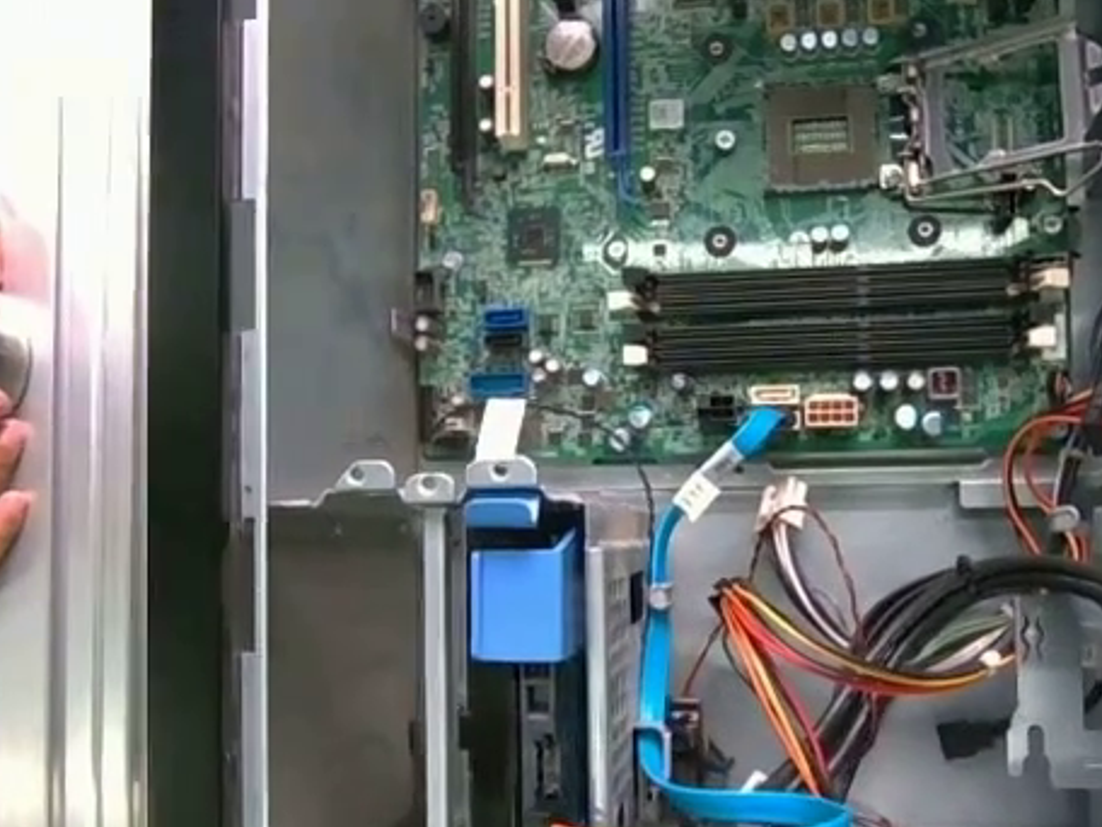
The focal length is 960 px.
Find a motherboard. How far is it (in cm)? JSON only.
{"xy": [757, 155], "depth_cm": 36.1}
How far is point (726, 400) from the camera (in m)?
0.348
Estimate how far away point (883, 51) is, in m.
0.353
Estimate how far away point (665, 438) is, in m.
0.362
